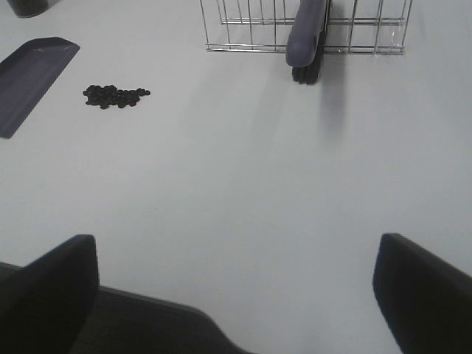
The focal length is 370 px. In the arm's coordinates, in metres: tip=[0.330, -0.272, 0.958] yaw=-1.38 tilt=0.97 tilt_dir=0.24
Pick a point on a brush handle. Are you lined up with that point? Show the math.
Brush handle: pixel (307, 27)
Going straight down, the gripper lands: below the picture
Offset right in the picture: about 0.068 m
Offset up in the picture: about 0.277 m
Picture right, in the arm's axes = (cos(yaw), sin(yaw)) = (cos(-1.38), sin(-1.38)) = (0.190, -0.982)
Picture up, in the arm's axes = (-sin(yaw), cos(yaw)) = (0.982, 0.190)
Move = offset right * picture right + offset up * picture up = 0.068 * (0.190, -0.982) + 0.277 * (0.982, 0.190) = (0.285, -0.014) m
Target = tip + move = (0.330, -0.272) + (0.285, -0.014) = (0.615, -0.286) m
Distance to move = sqrt(0.285^2 + (-0.014)^2) = 0.285 m
Lined up (within 0.02 m)? 0.285 >= 0.02, so no
